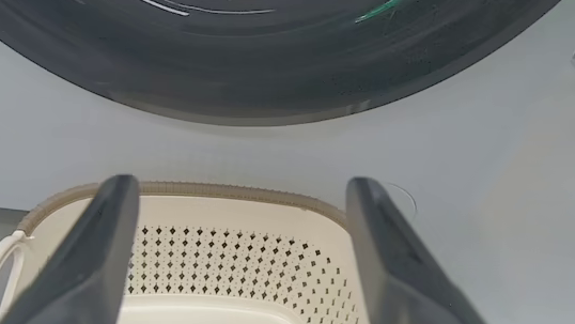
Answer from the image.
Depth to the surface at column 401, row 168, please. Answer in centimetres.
48.6
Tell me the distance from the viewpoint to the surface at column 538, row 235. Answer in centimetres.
70.2
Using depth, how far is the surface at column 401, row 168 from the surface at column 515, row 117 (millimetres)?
105
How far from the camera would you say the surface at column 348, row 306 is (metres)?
0.427
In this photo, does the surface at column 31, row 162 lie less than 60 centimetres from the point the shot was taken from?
yep
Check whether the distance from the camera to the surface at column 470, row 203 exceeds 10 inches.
yep
